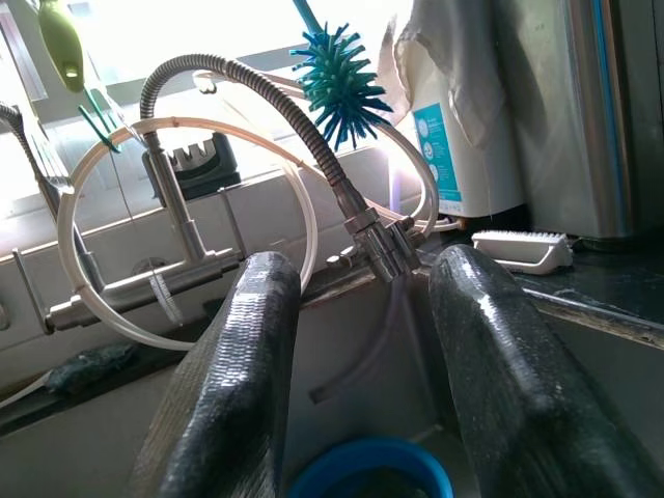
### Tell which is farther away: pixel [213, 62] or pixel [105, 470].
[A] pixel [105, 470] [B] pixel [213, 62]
A

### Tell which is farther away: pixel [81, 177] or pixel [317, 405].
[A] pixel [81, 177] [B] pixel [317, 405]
B

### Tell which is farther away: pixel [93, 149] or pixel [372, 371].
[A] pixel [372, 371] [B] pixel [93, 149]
A

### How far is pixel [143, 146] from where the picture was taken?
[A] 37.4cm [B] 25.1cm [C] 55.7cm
A

